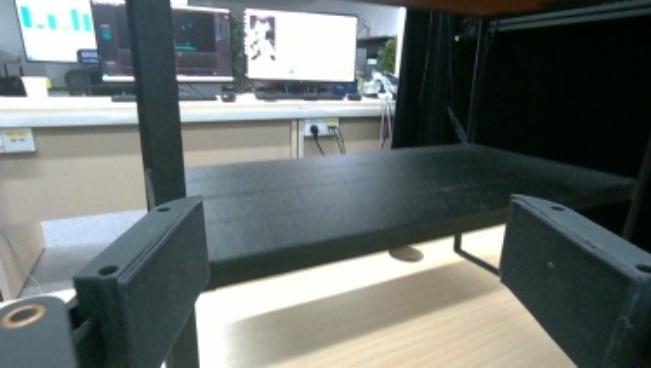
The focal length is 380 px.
- Nearer to camera: the spot at pixel (14, 210), or the spot at pixel (276, 28)?
- the spot at pixel (14, 210)
- Which sits further from the lens, the spot at pixel (499, 143) or the spot at pixel (108, 66)?
- the spot at pixel (108, 66)
- Estimate the true distance between the spot at pixel (499, 143) and the spot at pixel (61, 259). Measure in metres.
- about 1.90 m
- Depth estimate for the spot at pixel (617, 138), please. Measure in metres.
- about 0.91 m
- What depth does the camera see the spot at pixel (61, 259) at (metres)?
- about 1.71 m
- What depth does the camera see the spot at pixel (184, 278) at (metres)?
- about 0.08 m
- Judging from the image, how far is the spot at pixel (108, 66) from the spot at pixel (184, 278) (metres)?
- about 1.75 m
